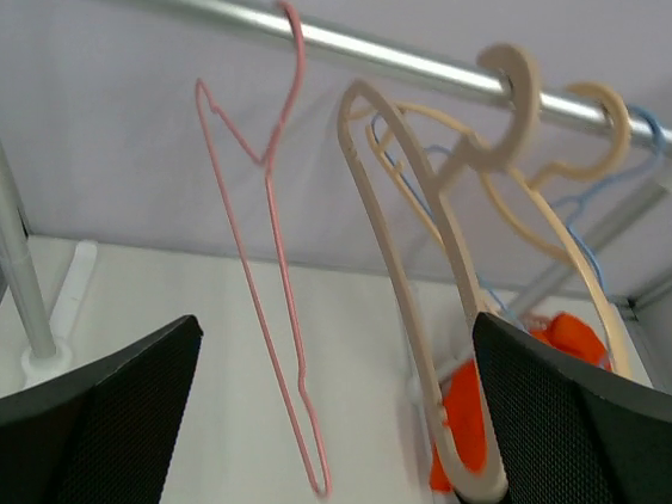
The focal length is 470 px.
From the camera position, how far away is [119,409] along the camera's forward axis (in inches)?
3.73

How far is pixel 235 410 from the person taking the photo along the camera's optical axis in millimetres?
634

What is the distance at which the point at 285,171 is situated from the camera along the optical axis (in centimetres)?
63.7

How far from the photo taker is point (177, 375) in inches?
5.03

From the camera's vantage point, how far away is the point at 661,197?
356mm

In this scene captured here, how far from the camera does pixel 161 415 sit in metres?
0.116

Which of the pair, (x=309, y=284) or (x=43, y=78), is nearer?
(x=43, y=78)

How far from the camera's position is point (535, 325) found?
75.9cm

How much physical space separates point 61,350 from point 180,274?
201mm

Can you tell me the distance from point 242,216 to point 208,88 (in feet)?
0.714

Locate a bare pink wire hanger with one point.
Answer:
[271, 275]

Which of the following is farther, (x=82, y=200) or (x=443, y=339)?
(x=443, y=339)

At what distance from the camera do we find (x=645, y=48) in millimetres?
533

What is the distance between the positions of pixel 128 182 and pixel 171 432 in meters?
0.578

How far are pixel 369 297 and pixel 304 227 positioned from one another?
0.177m

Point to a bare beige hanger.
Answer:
[432, 299]

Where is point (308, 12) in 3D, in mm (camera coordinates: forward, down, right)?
(471, -239, -28)

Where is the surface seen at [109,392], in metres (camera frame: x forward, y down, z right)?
(0.091, 0.028, -0.045)

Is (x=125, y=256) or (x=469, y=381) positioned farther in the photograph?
(x=125, y=256)
